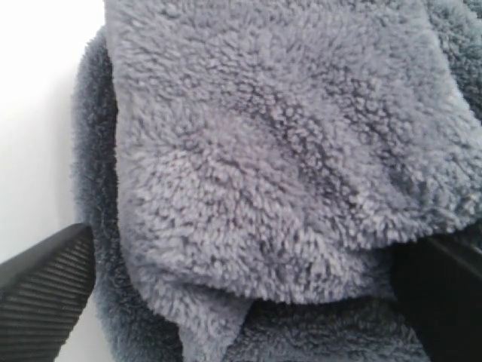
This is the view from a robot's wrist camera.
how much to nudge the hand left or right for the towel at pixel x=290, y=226 right: 0.4 in
